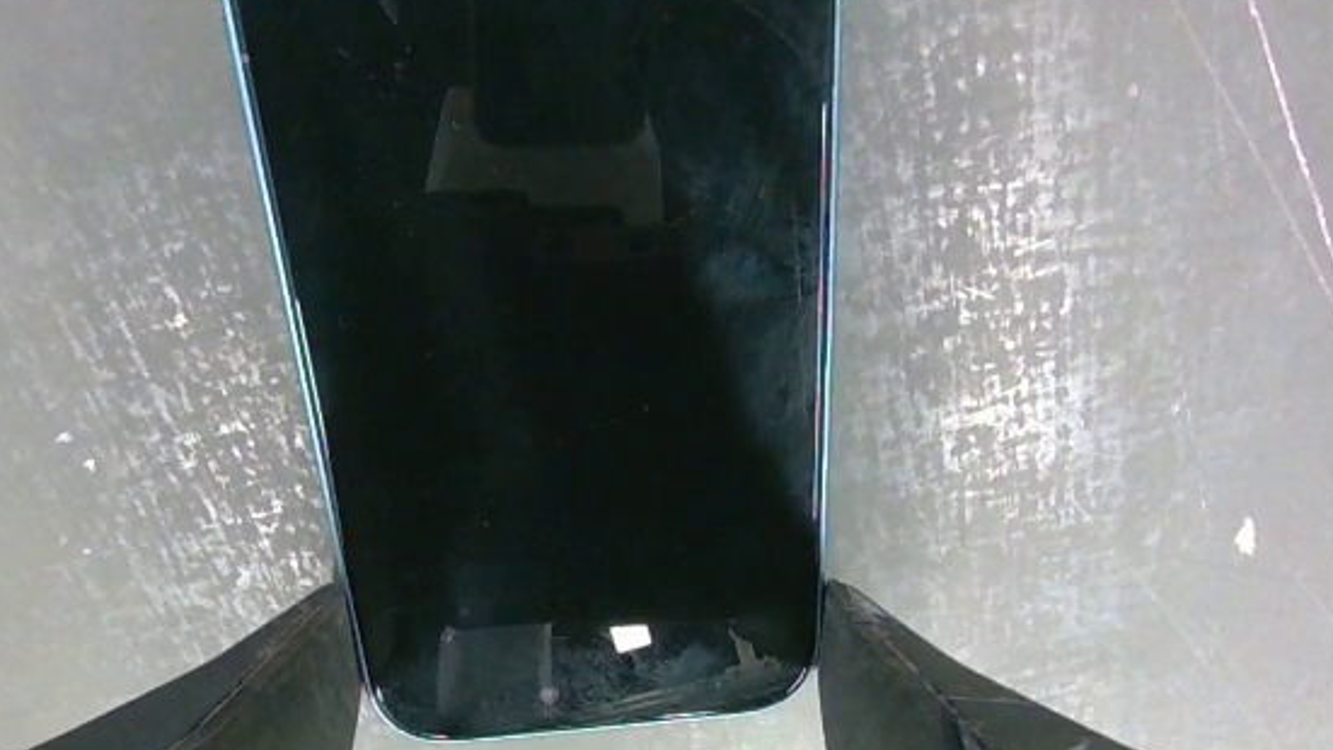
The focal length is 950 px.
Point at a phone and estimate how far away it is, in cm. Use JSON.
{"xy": [540, 124], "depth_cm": 11.5}
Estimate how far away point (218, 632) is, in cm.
15.2
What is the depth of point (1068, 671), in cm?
15.9
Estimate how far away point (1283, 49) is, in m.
0.118
